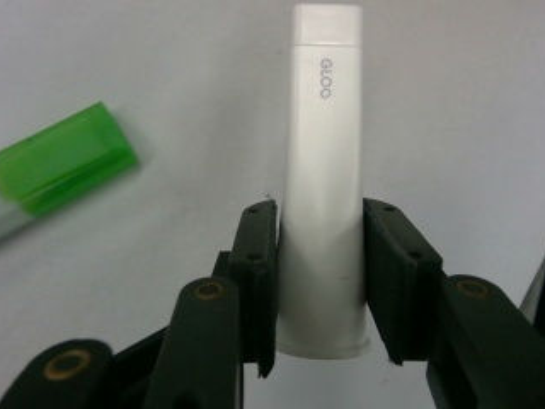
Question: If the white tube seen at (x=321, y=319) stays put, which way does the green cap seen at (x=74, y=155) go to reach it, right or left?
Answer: right

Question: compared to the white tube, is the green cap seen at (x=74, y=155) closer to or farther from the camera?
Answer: farther

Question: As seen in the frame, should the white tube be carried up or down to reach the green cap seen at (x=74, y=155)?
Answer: up

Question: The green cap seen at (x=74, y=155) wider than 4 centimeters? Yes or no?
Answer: no

